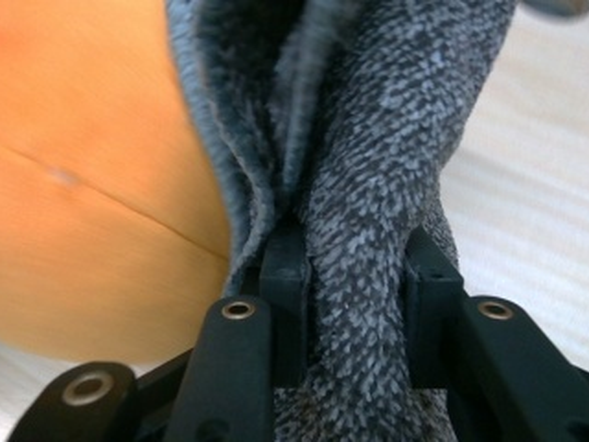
Which of point column 446, row 312 and point column 536, row 93 is the camera farther from? point column 536, row 93
Distance from the grey fabric at column 378, row 166 to point column 438, row 83 (millimeters)? Number only. 20
Quick one: how much further out is point column 507, row 118 than point column 230, row 120 (millimeters)? Number only. 118
How far away from the viewer does the grey fabric at column 378, row 166 sit (millimeters)? Number only. 75
From where this photo was taken, how far away is point column 369, row 150 (millimeters)? Number only. 76
Measure how far point column 402, row 150 and point column 507, row 118 are from each other. Report lengths in millimeters. Number only. 160
I want to know how far point column 438, row 83 is from the camera. Report lengths in millimeters. Number only. 76
Between point column 230, row 120 and point column 446, row 312, how far is it (millimeters)? Number only. 57
